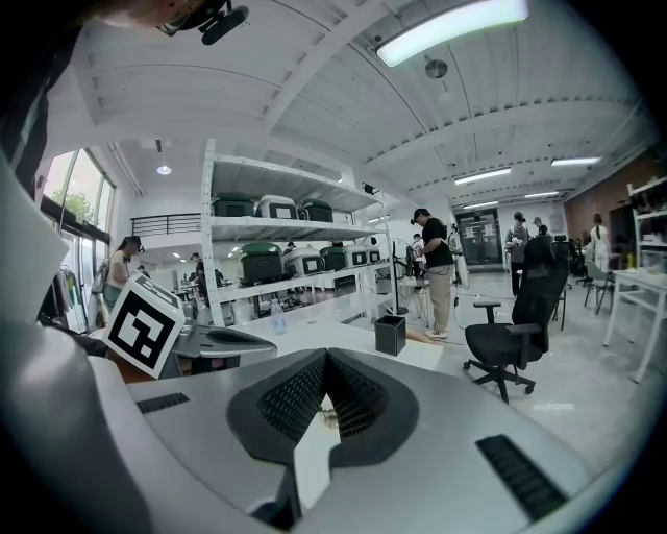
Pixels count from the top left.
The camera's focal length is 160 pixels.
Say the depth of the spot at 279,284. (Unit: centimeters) 95.8
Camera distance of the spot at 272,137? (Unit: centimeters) 136.5
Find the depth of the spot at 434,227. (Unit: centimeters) 158.2
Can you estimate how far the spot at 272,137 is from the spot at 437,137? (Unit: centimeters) 218.9
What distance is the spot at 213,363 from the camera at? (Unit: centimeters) 12.3
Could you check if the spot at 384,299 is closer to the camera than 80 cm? no
